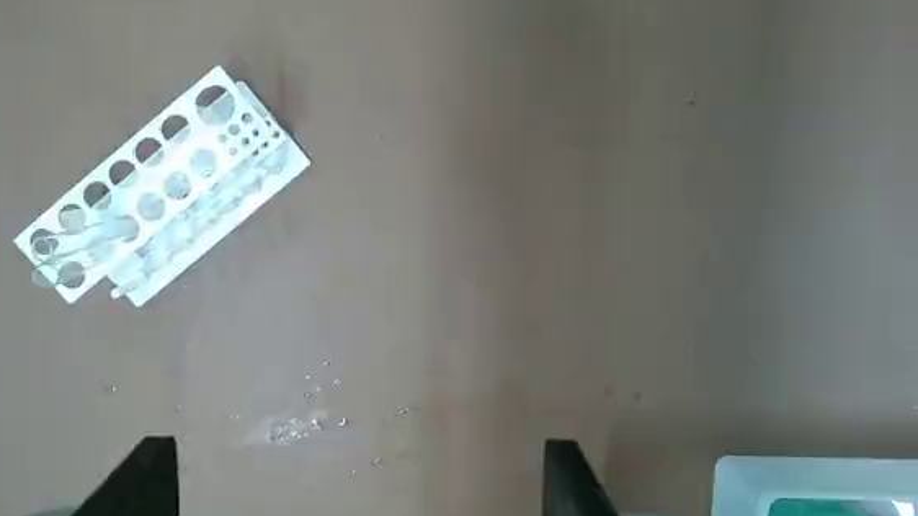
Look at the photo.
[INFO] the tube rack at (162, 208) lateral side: left
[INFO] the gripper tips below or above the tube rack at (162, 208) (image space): below
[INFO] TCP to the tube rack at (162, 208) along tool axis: 14.1 in
